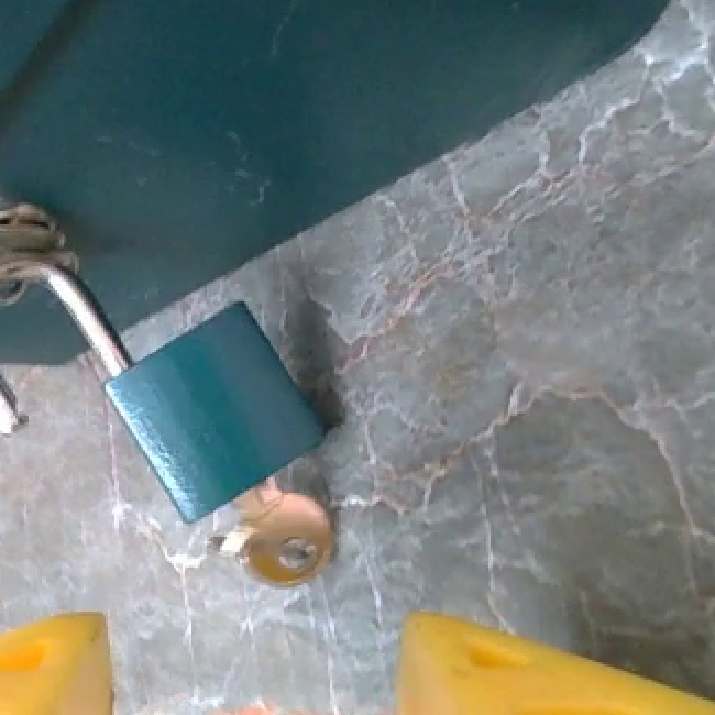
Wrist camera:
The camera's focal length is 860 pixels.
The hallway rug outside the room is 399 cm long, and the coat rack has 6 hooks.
Report fingertip-to-spot at column 267, row 7 range. Reply in plain English.
Estimated at 6.7 cm.
how much left or right till im lined up with the small teal padlock at column 212, row 408
Reply in plain English.
0.6 cm left, roughly.
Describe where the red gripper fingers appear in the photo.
The gripper fingers are yellow, not red, and they appear along the bottom edge.
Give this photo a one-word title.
Unlocked
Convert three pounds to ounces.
Three pounds is 48 ounces.
How far must I translate sideways so my jaws align with the spot at column 282, row 535? Reply in plain English.
Around 0.4 cm right.
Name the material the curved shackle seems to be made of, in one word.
Metal
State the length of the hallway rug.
The hallway rug is 399 cm long.
